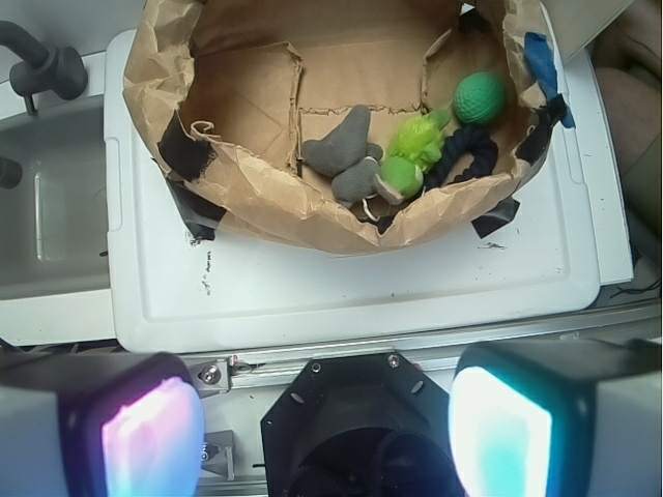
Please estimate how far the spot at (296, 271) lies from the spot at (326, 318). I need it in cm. Estimated: 4.5 centimetres.
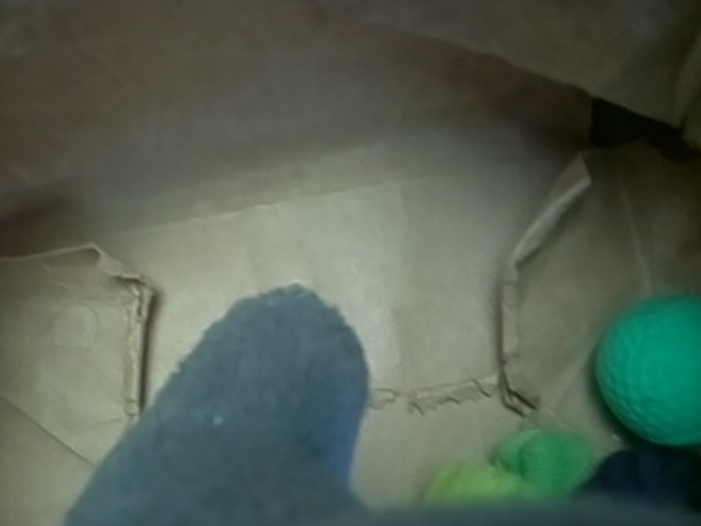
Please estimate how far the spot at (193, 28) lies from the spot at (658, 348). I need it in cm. Estimated: 14.5 centimetres.
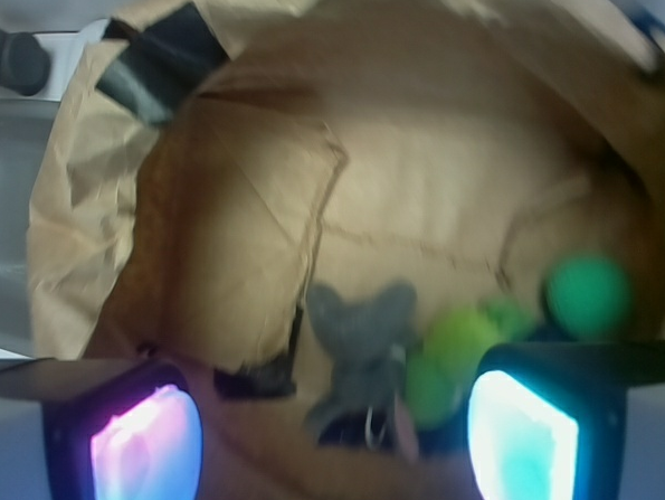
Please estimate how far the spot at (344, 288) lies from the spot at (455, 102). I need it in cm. Estimated: 11.8 centimetres.
